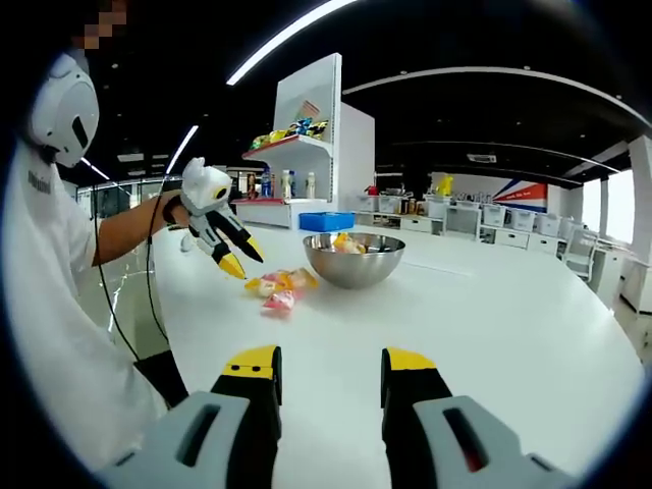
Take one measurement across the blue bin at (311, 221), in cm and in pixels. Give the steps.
True size ~ 31.3 cm
Edges: (300, 222), (354, 222)
Apparent size = 354 - 300 = 54 px
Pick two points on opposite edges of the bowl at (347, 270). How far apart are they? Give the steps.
True size ~ 15.6 cm
Edges: (309, 260), (398, 260)
Apparent size = 398 - 309 = 89 px
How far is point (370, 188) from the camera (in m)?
3.016
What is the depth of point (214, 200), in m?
0.291
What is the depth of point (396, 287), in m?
0.421
